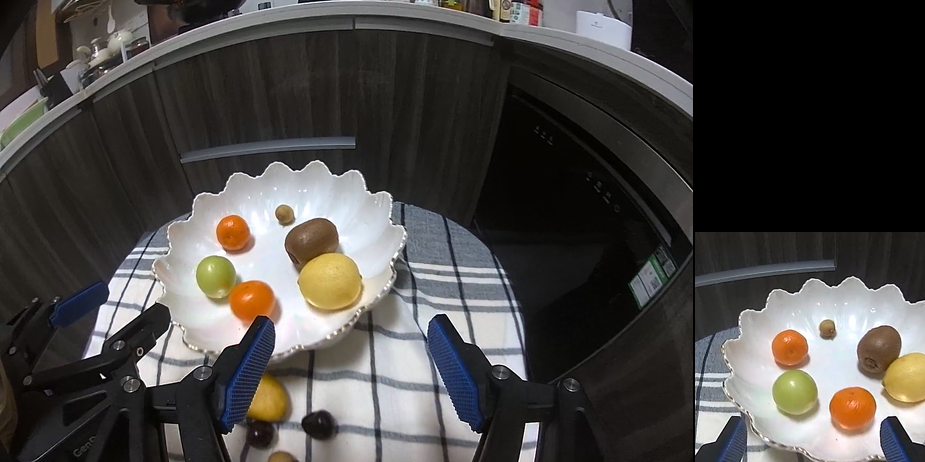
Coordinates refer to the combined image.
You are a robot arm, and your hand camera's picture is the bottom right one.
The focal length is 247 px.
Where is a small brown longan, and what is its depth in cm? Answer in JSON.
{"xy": [827, 328], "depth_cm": 35.5}
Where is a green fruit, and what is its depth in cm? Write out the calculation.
Pixel: (794, 392)
Endpoints: (795, 369), (795, 415)
Size in pixels = 415 - 369 = 46 px
Physical size ≈ 4.8 cm
Depth = focal length · physical size / size in pixels = 247 · 4.8 / 46 = 25.8 cm
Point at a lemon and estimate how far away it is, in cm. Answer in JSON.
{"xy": [910, 377], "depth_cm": 24.6}
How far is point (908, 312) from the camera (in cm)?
33.4
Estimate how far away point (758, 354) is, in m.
0.309
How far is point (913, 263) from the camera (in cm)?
74.0
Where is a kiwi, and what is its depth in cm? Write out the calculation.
Pixel: (879, 349)
Endpoints: (860, 370), (895, 329)
Size in pixels = √((895 - 860)² + (370 - 329)²) = 54 px
Physical size ≈ 6.6 cm
Depth = focal length · physical size / size in pixels = 247 · 6.6 / 54 = 30.2 cm
